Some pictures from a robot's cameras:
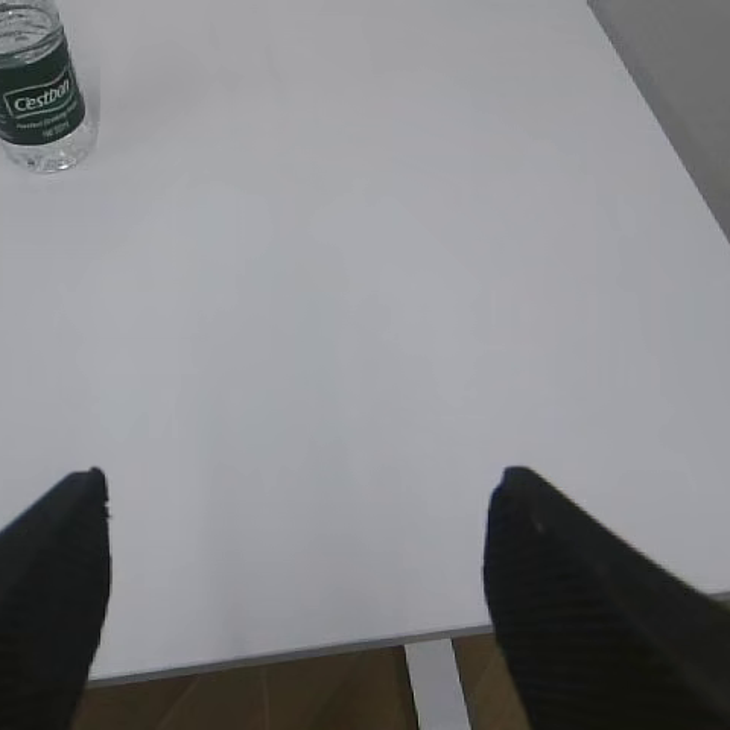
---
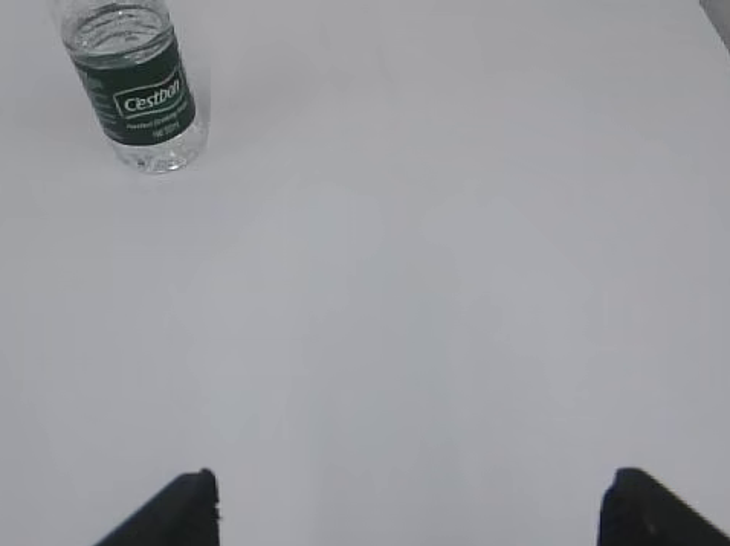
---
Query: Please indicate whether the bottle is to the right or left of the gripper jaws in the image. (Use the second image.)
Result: Left
